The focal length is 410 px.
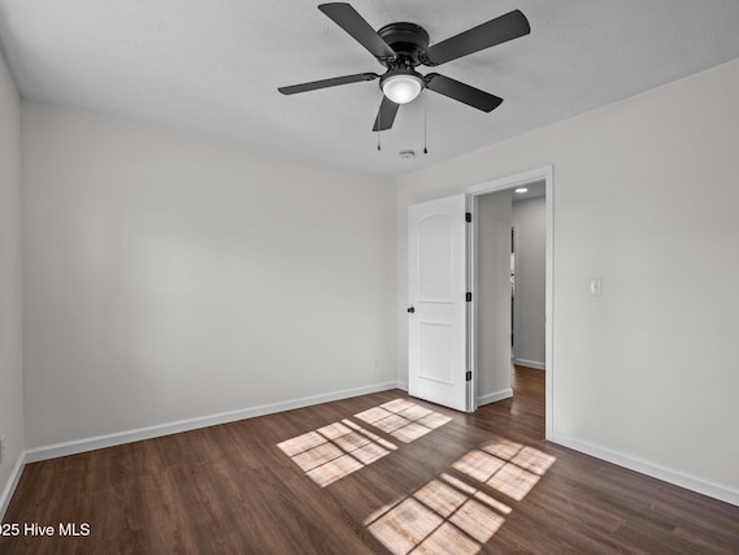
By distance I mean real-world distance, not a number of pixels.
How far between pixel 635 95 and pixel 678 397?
6.55 feet

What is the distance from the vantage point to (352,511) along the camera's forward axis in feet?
7.41

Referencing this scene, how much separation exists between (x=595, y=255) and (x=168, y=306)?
11.1 feet

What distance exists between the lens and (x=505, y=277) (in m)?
4.39

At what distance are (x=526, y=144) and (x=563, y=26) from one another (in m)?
1.47

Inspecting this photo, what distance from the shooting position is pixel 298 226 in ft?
13.7

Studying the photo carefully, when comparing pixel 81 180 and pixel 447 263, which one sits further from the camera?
pixel 447 263

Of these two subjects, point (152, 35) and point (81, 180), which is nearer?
point (152, 35)

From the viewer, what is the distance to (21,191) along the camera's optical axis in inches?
114

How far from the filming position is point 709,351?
2.34 meters

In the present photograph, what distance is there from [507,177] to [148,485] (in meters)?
3.53

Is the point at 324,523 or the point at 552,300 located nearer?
the point at 324,523

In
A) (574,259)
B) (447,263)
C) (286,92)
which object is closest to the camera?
(286,92)

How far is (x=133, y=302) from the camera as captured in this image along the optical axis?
329cm

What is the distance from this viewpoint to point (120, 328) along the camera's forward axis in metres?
3.24

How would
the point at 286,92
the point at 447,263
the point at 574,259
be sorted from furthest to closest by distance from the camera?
the point at 447,263 > the point at 574,259 > the point at 286,92

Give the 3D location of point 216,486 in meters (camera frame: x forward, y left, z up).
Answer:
(2.58, 0.95, -1.30)

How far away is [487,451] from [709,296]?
178 centimetres

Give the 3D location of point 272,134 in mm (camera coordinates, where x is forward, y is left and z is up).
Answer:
(3513, 826, 1219)

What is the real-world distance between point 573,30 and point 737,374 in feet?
6.92

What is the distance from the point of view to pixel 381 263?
4787mm

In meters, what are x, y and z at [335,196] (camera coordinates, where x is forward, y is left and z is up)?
(4.45, 0.36, 0.88)

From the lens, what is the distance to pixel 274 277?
4014mm
